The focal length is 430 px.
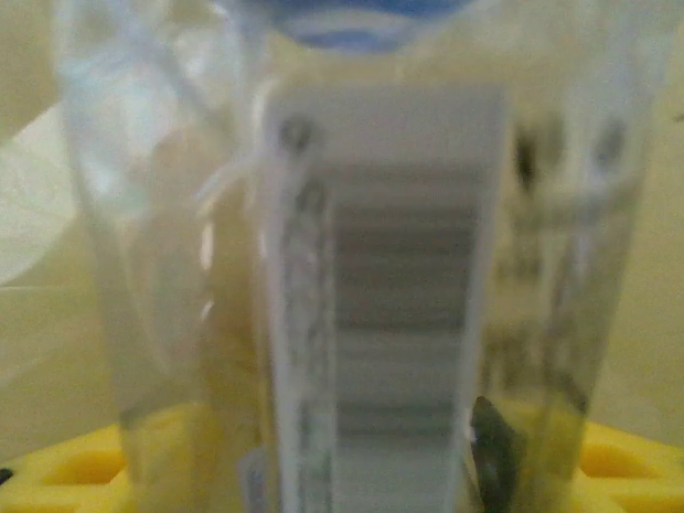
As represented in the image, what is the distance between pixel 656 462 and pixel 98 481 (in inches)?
3.43

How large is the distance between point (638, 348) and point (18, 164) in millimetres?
187

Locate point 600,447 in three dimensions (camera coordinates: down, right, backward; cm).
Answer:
(3.1, 4.2, -7.0)

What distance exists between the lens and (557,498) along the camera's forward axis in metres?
0.061

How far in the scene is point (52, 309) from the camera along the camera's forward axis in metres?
0.126

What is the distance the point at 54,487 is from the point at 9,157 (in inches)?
3.23

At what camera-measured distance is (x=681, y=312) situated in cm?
13.0

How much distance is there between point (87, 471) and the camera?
0.227 ft

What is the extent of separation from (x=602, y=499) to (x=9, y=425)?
14.2cm

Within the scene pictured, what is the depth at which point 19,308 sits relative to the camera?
12.2 cm

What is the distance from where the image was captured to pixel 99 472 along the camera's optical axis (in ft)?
0.230

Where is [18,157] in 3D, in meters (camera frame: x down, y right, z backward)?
(-0.024, -0.079, -0.105)

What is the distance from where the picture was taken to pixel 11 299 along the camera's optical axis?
0.396ft

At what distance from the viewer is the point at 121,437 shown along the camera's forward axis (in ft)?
0.239

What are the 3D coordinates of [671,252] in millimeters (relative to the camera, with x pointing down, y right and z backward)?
(-1, 100, -131)

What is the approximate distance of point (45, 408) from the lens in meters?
0.122
